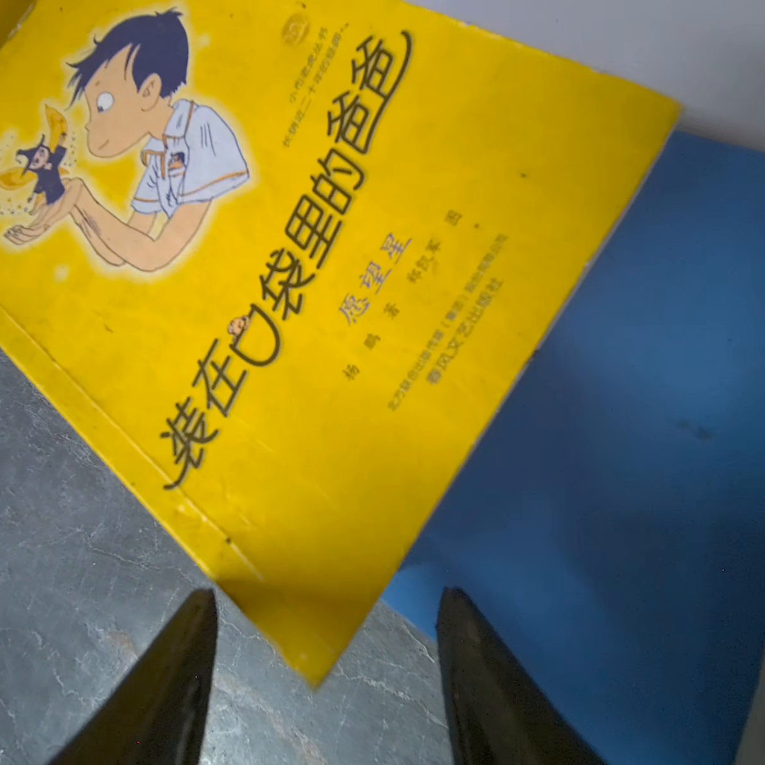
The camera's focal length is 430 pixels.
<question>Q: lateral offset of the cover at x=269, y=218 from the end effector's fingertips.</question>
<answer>0.015 m to the left.</answer>
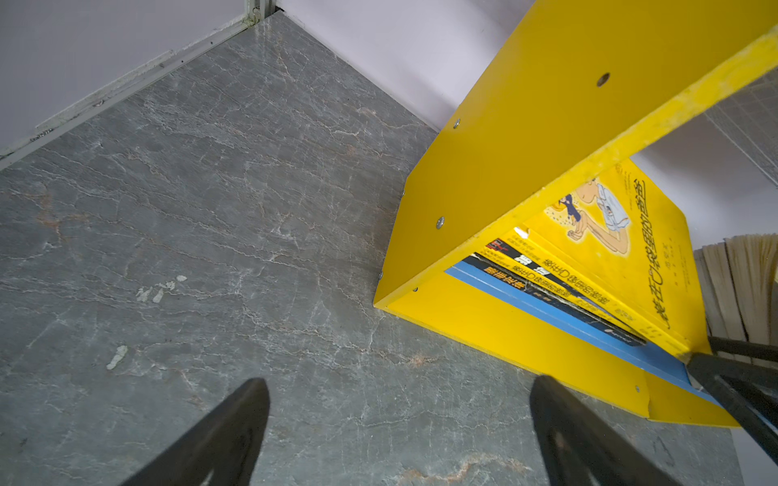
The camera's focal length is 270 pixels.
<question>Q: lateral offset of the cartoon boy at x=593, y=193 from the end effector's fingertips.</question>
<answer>0.159 m to the right.</answer>
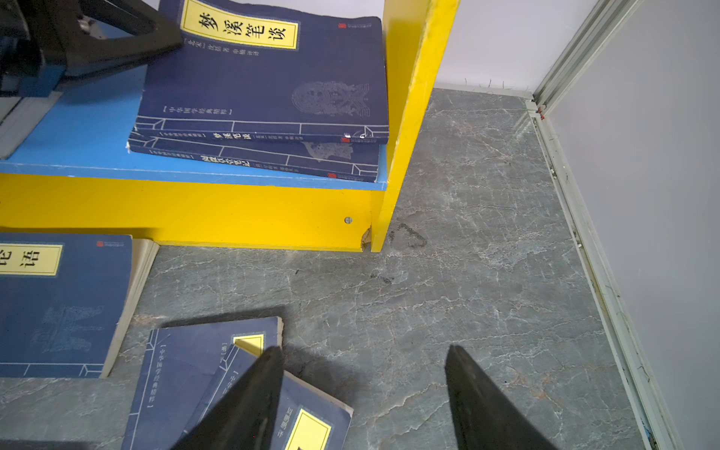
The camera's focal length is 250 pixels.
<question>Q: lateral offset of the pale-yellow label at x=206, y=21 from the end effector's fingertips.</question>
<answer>0.122 m to the left.</answer>
